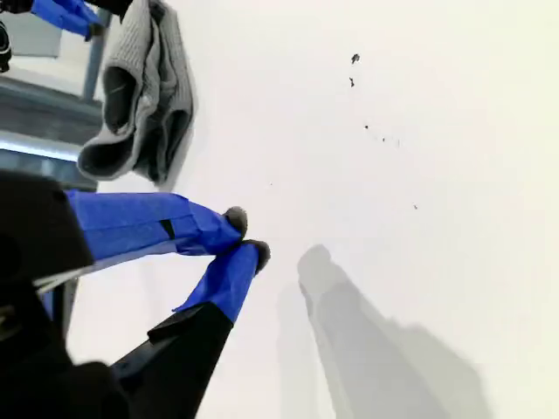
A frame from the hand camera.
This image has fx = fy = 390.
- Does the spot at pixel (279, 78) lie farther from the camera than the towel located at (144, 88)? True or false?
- False
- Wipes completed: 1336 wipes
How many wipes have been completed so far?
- So far, 1336 wipes have been completed.
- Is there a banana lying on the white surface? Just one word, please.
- No
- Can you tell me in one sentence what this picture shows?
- A black gripper with blue-taped, dark-tipped fingers hovers over a white surface with a few dark specks, near a folded grey cloth.
